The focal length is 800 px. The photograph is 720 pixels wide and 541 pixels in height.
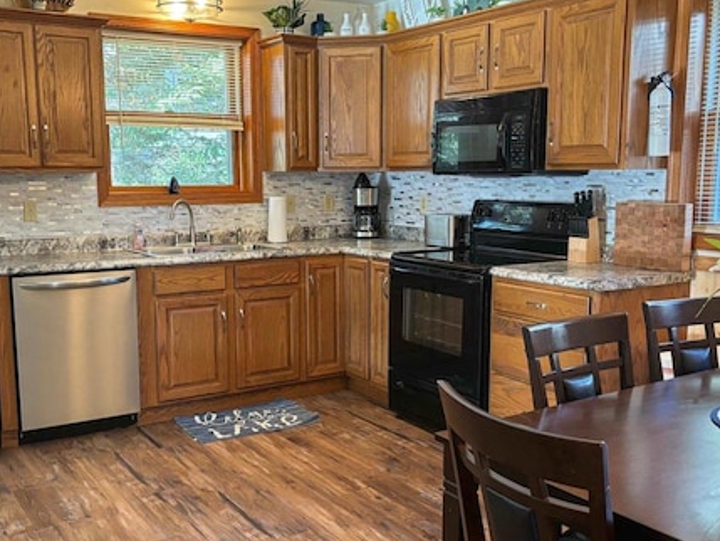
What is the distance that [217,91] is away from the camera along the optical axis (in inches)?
196

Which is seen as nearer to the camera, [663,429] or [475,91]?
[663,429]

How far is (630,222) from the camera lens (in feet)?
12.1

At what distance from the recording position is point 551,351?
2.06 meters

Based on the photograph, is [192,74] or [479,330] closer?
[479,330]

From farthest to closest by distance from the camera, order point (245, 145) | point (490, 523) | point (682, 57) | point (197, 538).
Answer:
point (245, 145)
point (682, 57)
point (197, 538)
point (490, 523)

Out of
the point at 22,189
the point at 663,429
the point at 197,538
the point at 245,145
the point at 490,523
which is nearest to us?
the point at 490,523

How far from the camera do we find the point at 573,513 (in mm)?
1251

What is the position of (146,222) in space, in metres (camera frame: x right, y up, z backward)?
(-1.25, 0.28, -4.69)

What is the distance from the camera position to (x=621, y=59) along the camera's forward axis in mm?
3469

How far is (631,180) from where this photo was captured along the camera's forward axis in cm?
381

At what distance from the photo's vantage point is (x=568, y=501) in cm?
143

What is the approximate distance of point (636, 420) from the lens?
1850mm

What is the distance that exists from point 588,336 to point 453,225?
253 centimetres

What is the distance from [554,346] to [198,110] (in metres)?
3.41

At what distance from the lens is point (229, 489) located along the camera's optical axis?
335 cm

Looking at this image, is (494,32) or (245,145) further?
(245,145)

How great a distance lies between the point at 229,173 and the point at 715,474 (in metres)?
3.95

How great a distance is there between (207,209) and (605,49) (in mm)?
2486

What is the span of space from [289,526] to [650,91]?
235 cm

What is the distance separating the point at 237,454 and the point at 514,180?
206cm

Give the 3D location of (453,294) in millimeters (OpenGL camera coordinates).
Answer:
(453, -119, -3896)

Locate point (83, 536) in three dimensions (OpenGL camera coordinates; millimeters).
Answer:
(-1023, -982, -2906)
